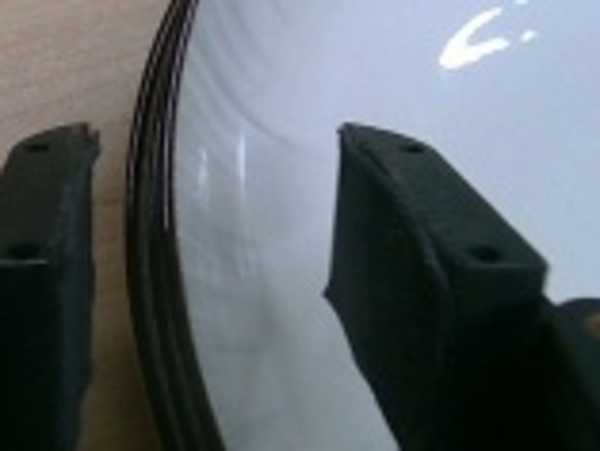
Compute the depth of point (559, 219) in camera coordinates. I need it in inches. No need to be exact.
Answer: 6 inches
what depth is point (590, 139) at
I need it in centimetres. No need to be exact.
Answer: 17 centimetres
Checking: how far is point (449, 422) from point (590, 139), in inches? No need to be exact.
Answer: 4 inches
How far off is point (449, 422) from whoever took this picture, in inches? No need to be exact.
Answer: 3 inches
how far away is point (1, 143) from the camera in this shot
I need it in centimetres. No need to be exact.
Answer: 14 centimetres
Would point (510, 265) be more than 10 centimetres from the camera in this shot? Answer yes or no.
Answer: no
